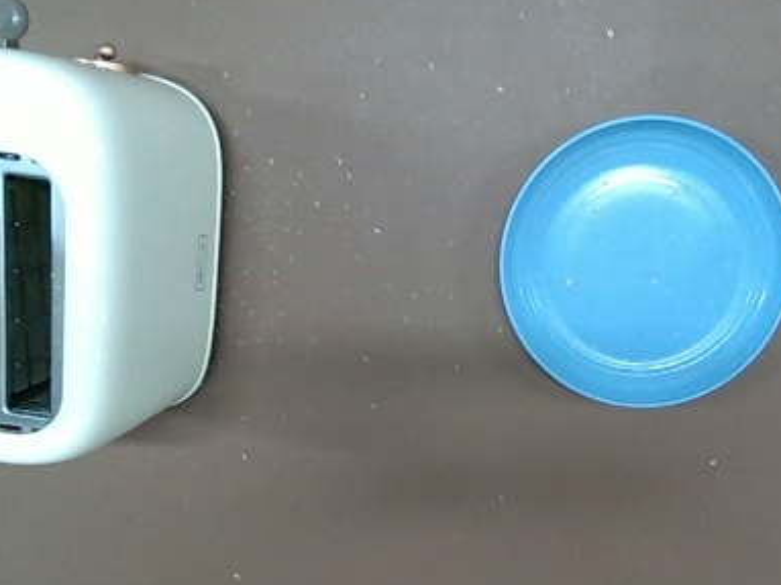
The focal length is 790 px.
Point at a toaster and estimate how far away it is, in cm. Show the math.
Position in the image: (88, 160)
Opposite edges: (44, 56), (44, 461)
Span in pixels = 461 - 56 = 405 px
Real span ≈ 21.4 cm
Distance from the camera = focal length * real span / span in pixels = 790 * 21.4 / 405 = 41.7 cm
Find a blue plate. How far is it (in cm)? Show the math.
Position in the image: (645, 257)
Opposite edges: (647, 117), (647, 406)
Span in pixels = 406 - 117 = 289 px
Real span ≈ 19.8 cm
Distance from the camera = focal length * real span / span in pixels = 790 * 19.8 / 289 = 54.1 cm
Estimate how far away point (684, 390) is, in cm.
55.8
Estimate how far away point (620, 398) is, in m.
0.560
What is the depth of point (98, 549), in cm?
62.4
